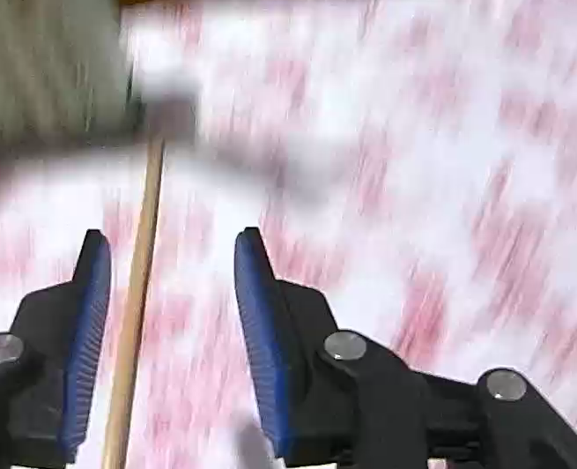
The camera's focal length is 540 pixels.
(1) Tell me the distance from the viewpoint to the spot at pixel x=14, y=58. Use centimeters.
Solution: 23.8
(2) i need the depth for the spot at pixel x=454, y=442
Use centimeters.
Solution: 7.9
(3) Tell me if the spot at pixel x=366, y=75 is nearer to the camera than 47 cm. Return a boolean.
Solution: true
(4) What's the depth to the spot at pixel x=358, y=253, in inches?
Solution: 9.7
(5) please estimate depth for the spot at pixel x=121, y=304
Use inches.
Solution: 9.2
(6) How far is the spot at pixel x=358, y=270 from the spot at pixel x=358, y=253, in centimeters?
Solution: 0.9
